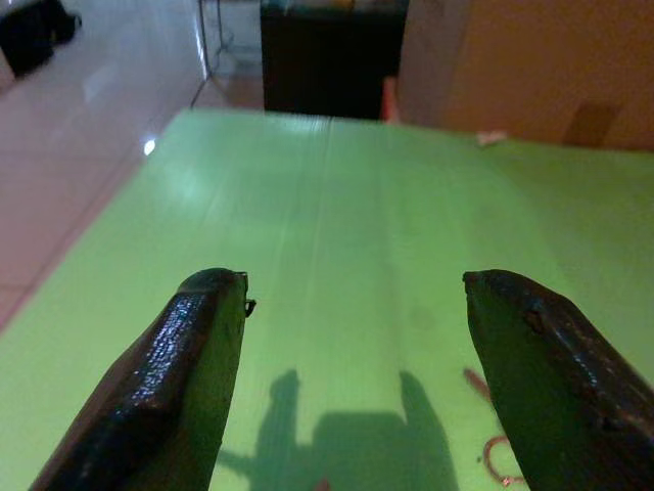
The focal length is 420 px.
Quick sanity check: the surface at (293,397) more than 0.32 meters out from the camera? Nope
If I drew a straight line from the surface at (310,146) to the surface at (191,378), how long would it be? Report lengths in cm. About 36.3 centimeters
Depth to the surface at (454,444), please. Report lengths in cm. About 19.9 centimeters
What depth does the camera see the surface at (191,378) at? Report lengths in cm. About 6.2 centimeters
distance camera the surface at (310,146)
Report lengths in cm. About 40.6 centimeters
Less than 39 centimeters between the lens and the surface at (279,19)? Nope
